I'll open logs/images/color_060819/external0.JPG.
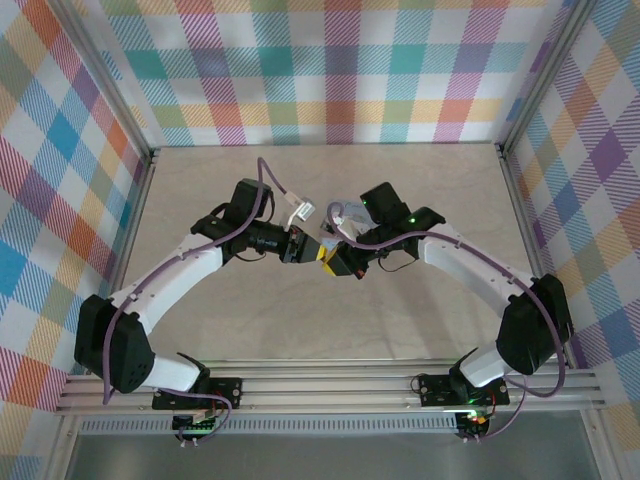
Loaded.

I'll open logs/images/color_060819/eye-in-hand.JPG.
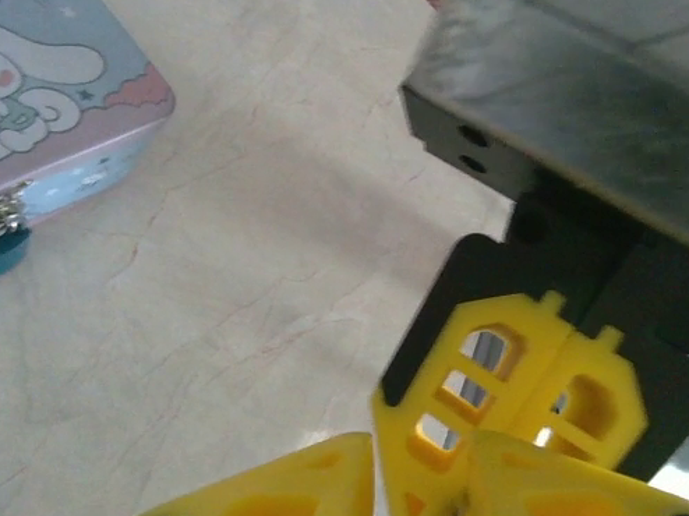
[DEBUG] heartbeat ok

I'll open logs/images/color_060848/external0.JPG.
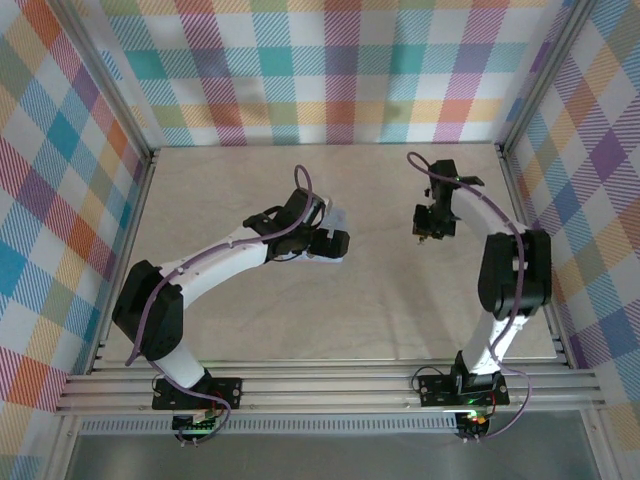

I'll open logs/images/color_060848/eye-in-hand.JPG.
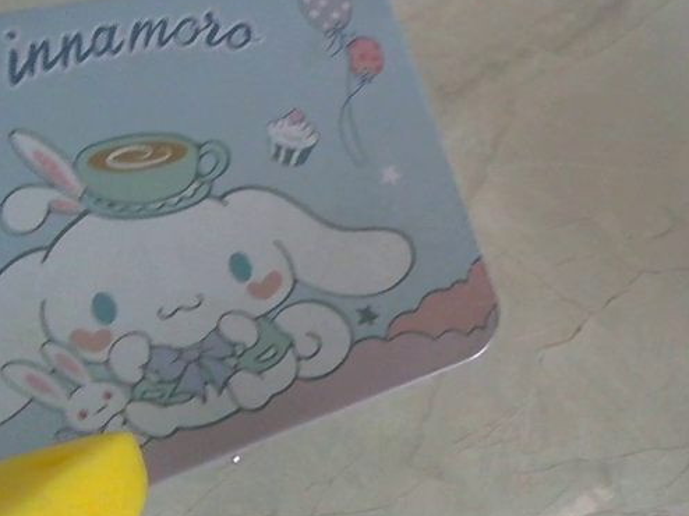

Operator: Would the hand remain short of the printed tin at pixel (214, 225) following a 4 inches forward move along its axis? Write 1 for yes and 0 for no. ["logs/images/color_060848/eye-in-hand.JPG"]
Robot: 0
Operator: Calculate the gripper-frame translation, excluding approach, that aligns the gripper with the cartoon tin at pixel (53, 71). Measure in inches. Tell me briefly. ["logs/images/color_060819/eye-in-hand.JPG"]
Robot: Approximately 6.0 inches left and 1.6 inches up.
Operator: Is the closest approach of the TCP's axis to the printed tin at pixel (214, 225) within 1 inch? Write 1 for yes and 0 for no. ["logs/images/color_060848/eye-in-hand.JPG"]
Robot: 0
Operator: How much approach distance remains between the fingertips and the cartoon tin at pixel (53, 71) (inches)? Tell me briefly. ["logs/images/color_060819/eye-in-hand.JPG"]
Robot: 6.7 inches in the pointing direction.
